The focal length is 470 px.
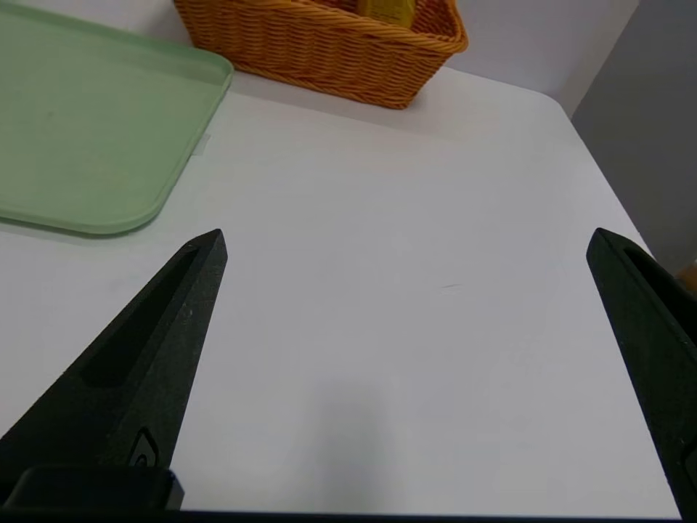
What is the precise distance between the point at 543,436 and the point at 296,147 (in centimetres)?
28.6

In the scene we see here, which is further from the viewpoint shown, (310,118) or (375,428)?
(310,118)

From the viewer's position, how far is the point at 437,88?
56.3cm

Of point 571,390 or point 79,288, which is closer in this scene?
point 79,288

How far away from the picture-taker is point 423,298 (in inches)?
12.03

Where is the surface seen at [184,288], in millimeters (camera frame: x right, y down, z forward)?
(-33, 5, 96)

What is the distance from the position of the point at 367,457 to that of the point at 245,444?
0.188ft

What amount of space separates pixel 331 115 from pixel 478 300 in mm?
241

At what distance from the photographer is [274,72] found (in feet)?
1.562

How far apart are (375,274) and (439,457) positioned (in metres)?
0.124

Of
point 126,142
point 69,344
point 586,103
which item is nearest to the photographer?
point 69,344

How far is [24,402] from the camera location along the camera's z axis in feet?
0.685

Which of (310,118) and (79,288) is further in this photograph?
(310,118)

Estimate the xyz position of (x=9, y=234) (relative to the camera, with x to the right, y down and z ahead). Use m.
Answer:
(-0.192, -0.015, 0.272)

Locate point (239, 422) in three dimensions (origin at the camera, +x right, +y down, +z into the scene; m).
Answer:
(-0.051, 0.076, 0.222)

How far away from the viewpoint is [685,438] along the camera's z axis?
0.077 m

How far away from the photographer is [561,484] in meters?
0.233

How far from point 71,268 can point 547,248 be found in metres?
0.335

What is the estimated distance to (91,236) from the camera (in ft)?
0.929

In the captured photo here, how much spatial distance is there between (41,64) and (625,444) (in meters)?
0.514

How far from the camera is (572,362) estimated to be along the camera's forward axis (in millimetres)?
294

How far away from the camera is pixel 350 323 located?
0.279 metres

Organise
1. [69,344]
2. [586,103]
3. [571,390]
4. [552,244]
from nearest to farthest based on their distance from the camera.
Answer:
[69,344] → [571,390] → [552,244] → [586,103]
